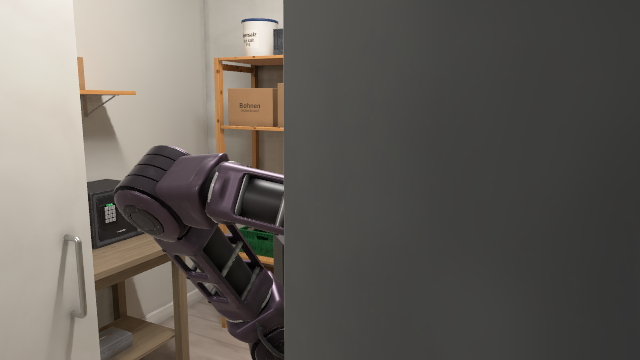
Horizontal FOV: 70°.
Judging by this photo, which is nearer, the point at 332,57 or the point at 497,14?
the point at 497,14

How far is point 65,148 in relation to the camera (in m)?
1.335

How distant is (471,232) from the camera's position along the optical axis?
0.129 metres

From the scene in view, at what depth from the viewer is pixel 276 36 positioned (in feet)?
9.114

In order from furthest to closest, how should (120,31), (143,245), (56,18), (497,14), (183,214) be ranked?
1. (120,31)
2. (143,245)
3. (56,18)
4. (183,214)
5. (497,14)

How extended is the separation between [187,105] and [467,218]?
344.3 cm

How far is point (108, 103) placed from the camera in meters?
2.768

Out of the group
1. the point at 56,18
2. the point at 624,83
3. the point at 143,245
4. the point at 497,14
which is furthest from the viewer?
the point at 143,245

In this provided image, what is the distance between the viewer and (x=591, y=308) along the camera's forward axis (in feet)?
0.332

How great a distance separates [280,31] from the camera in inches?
108.39

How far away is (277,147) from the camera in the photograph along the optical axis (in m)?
3.328

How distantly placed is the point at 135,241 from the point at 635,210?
2.693 metres

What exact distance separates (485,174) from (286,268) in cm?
13.8

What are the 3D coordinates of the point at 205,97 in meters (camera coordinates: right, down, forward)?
(-0.884, -0.637, 3.540)

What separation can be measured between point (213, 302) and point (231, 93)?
2.470 meters

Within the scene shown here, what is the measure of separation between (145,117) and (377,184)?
3.125 meters

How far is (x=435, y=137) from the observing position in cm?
13.8

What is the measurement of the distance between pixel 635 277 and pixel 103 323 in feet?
10.624

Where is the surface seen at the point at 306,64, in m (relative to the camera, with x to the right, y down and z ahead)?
(-0.006, -0.051, 0.202)

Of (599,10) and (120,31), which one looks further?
(120,31)

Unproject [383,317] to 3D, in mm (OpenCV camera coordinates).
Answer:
(23, 50, 168)

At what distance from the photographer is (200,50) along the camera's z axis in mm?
3446

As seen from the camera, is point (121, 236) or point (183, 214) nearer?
point (183, 214)
